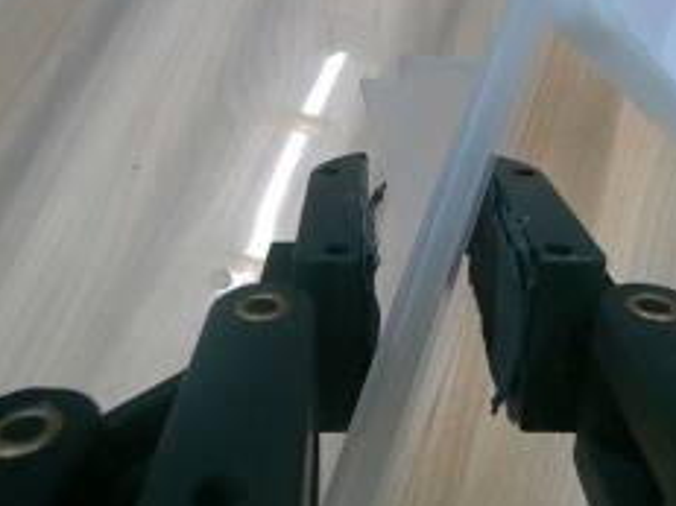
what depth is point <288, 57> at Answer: Approximately 21.4 cm.
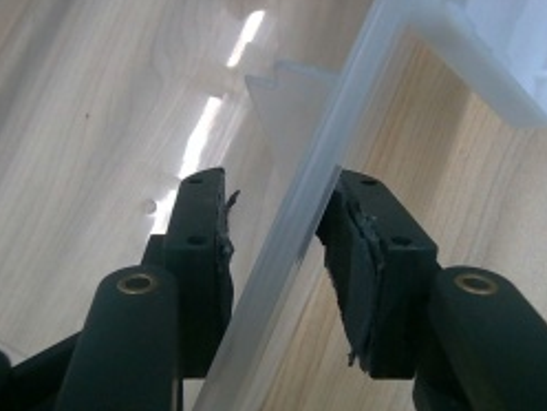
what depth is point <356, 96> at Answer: Approximately 8.6 cm.
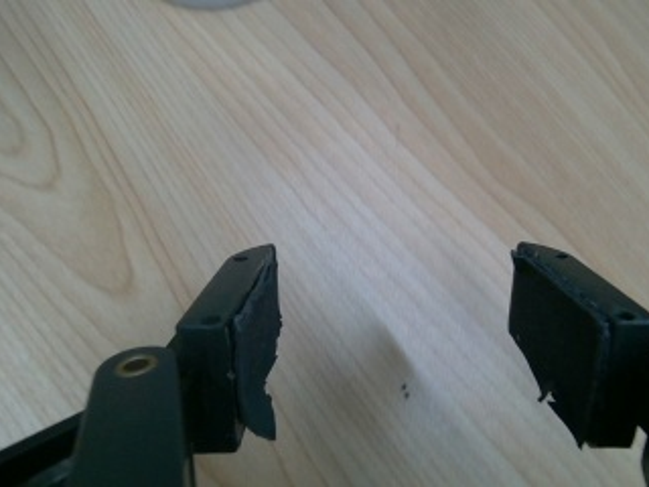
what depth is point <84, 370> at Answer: Approximately 11.4 cm.
